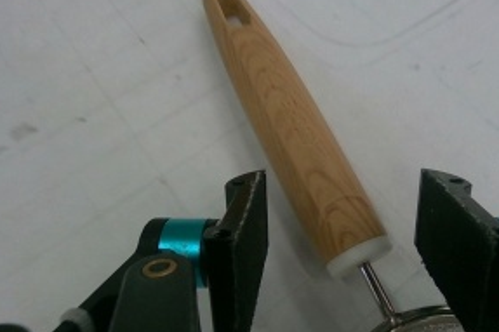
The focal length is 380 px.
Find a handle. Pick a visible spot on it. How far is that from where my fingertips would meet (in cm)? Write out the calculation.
Where the fingertips would meet: pixel (333, 207), depth ≈ 11.2 cm
Handle: pixel (332, 207), depth ≈ 10.7 cm
Ahead = object depth − fingertip depth = 10.7 − 11.2 = -0.5 cm
Right of the fingertips ≈ -0.1 cm
Down from the fingertips ≈ 0.0 cm
Distance = √(ahead² + right² + down²) = √((-0.5)² + (-0.1)² + 0.0²) = 0.5 cm
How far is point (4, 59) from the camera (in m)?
0.15
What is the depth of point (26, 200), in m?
0.13
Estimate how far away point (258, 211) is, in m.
0.09
